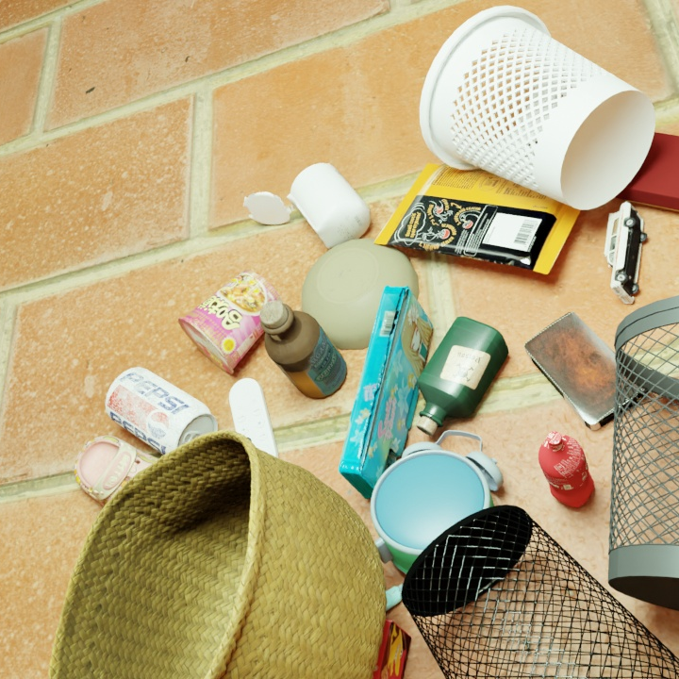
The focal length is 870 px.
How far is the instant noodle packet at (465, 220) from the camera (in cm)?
104.9
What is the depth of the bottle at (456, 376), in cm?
94.9
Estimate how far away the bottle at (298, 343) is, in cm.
99.4
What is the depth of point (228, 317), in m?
1.05
